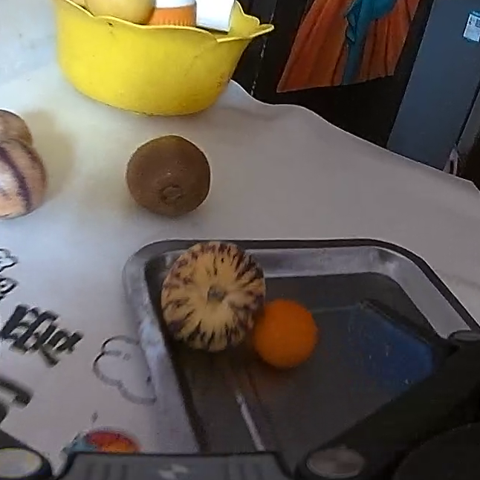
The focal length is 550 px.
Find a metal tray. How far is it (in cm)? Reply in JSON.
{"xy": [253, 397], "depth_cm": 23.9}
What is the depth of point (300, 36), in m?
0.903
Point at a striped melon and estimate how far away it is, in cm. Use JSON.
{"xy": [212, 293], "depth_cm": 24.3}
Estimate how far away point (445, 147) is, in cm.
184.6
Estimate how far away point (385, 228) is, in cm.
41.5
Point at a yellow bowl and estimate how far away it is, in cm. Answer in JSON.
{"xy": [125, 65], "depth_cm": 44.9}
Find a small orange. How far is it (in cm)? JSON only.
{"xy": [286, 330], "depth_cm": 25.3}
